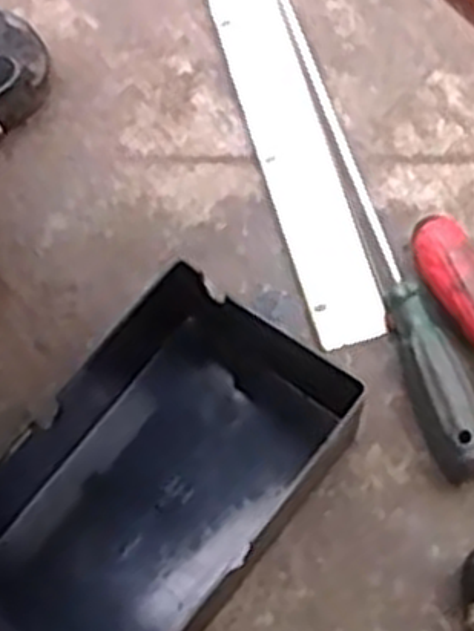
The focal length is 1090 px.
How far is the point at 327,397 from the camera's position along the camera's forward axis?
0.57 m

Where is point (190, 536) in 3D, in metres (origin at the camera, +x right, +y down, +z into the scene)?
(-0.024, 0.116, 0.564)

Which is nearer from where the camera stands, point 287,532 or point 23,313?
point 287,532

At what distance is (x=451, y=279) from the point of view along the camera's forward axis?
23.32 inches

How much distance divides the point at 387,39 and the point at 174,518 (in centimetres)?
32.6

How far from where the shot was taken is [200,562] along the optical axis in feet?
1.83

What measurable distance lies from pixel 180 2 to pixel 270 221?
16.4cm

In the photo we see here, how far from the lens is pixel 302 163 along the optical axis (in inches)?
25.80

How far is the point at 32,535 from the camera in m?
0.58

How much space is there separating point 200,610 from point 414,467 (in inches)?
5.40

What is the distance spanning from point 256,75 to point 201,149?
0.195 feet

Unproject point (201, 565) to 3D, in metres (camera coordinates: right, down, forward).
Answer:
(-0.018, 0.130, 0.557)

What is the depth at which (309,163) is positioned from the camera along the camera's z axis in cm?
65.5

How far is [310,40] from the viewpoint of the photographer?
0.69 meters

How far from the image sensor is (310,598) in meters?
0.55

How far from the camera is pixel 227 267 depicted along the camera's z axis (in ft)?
2.06

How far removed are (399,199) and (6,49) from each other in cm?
24.4

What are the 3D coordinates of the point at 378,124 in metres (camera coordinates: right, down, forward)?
(0.084, -0.112, 0.667)

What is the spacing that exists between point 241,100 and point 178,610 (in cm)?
30.9
